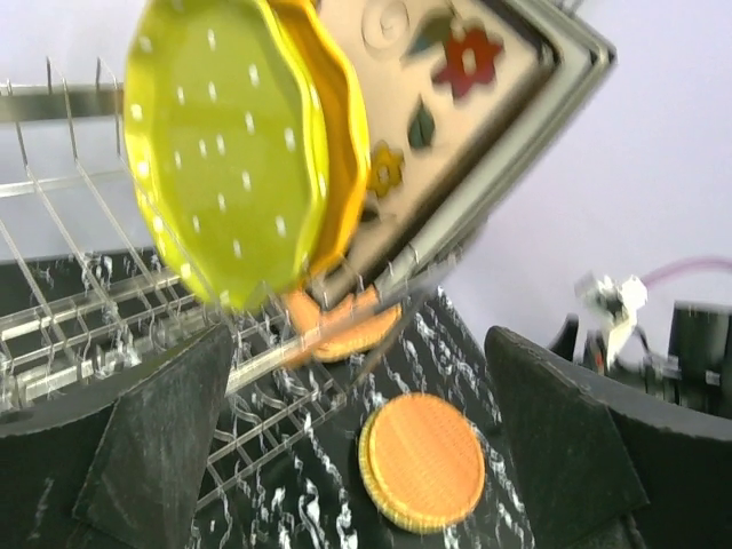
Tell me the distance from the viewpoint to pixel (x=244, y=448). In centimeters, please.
It's 56.8 cm away.
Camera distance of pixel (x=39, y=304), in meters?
Looks like 0.573 m.
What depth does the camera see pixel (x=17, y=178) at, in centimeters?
The depth is 50.5 cm.
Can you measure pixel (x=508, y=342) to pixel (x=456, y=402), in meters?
About 0.659 m.
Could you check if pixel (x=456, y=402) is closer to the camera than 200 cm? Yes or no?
yes
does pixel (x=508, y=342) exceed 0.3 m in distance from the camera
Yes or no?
no
